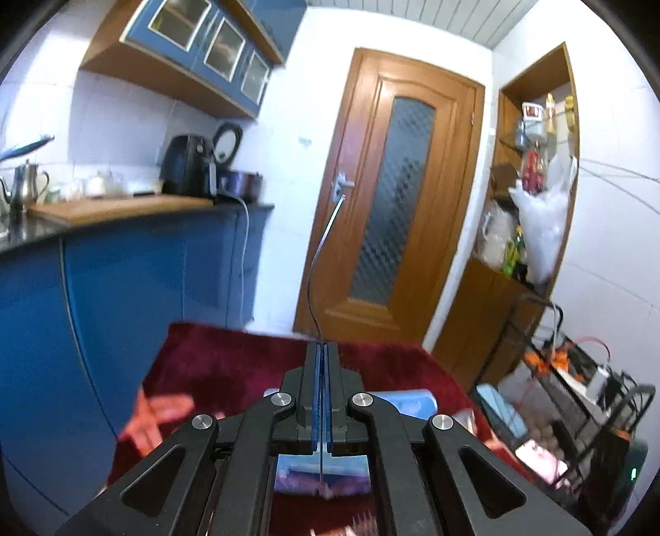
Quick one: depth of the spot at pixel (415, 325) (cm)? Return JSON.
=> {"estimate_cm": 155}
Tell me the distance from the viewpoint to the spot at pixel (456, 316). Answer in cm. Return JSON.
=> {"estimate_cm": 125}
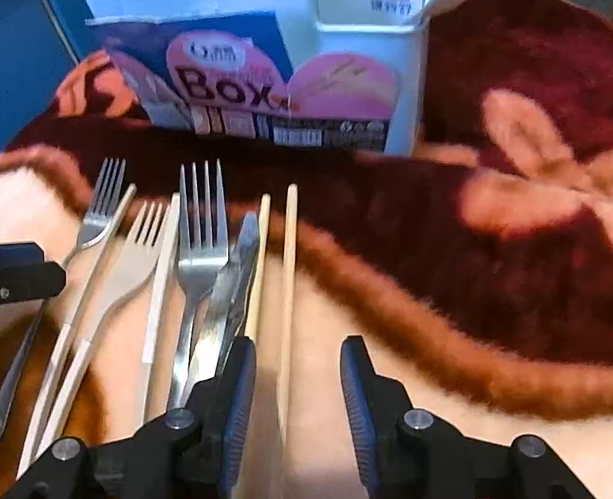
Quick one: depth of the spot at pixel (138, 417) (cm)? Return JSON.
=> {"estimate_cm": 14}
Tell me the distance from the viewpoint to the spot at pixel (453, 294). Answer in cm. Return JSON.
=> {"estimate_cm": 15}
